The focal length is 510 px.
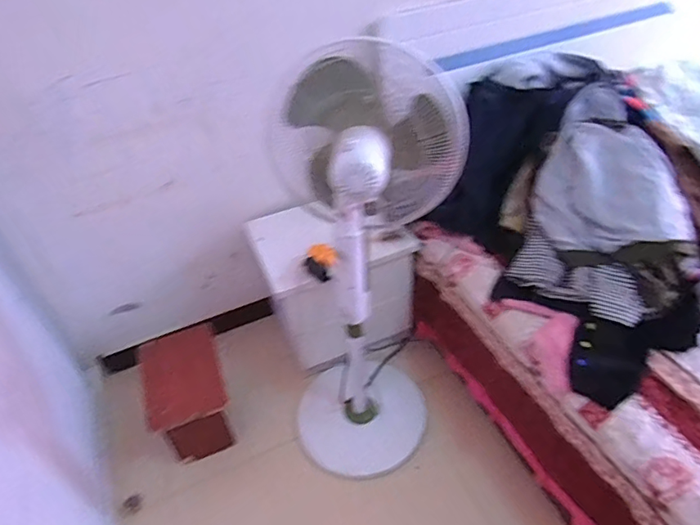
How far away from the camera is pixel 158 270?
1.875 meters

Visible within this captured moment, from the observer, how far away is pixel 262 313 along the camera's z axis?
1995mm

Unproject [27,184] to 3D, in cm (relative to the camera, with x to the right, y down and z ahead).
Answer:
(-92.0, -22.3, 148.7)

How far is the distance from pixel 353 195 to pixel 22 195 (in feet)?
3.448

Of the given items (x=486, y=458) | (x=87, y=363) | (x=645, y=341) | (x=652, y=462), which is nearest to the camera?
(x=652, y=462)

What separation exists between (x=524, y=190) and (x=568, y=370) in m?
0.559

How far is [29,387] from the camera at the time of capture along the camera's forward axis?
124.5cm

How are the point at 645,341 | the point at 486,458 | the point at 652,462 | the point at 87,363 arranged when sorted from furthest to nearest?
1. the point at 87,363
2. the point at 486,458
3. the point at 645,341
4. the point at 652,462

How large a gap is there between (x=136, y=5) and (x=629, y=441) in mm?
1652

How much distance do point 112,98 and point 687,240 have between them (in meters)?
1.602

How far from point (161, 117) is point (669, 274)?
1490 millimetres

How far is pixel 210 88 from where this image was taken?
1.610 m

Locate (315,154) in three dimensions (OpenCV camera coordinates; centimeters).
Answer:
(-7.9, -24.7, 118.1)

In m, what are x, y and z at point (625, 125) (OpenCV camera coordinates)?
(0.775, -0.386, 1.426)

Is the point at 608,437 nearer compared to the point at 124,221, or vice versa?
the point at 608,437

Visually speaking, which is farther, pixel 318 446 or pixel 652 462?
pixel 318 446

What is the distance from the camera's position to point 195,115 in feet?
5.407

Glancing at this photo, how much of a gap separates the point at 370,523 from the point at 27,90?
5.303 feet

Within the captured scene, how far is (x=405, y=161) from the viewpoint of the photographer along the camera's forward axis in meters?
1.136

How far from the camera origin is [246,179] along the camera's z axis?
1850 mm

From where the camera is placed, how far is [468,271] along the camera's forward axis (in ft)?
4.872

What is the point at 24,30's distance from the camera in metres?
1.326
